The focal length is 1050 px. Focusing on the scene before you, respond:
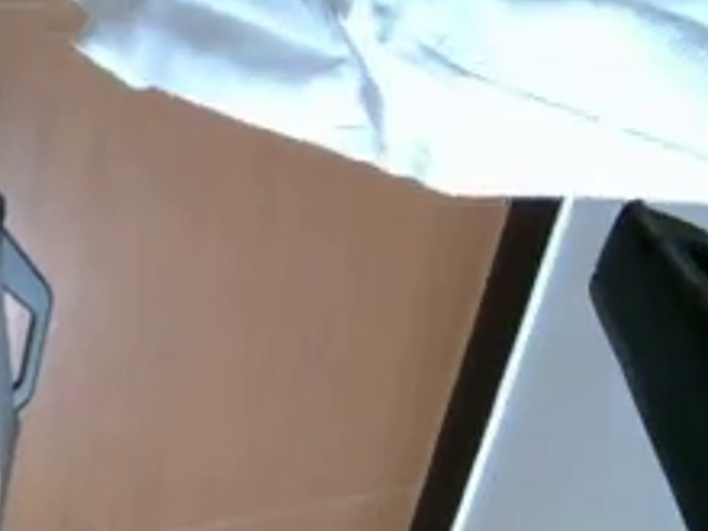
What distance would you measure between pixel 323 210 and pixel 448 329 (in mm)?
365

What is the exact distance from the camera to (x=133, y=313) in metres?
1.40

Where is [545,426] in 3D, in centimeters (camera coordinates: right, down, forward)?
(28.4, 25.0, 171.7)

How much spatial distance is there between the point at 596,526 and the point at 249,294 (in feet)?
2.06

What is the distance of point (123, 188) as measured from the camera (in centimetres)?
130.5

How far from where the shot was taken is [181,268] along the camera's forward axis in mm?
1411

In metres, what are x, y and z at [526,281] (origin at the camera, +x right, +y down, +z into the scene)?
(0.254, 0.025, 1.715)

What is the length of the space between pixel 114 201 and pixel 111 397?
30.3 cm

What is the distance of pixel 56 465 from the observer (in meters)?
1.45

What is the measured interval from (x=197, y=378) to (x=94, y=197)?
35.0 cm

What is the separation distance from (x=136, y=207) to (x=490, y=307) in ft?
2.22

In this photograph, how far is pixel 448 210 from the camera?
1.64 m

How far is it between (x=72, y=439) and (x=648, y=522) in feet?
2.67

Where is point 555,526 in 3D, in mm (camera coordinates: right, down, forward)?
(301, 405, 1719)

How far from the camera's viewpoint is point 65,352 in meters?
1.37

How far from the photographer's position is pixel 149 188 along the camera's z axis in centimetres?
132.6

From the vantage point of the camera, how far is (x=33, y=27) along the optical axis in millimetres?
1142

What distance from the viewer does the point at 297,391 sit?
1638mm
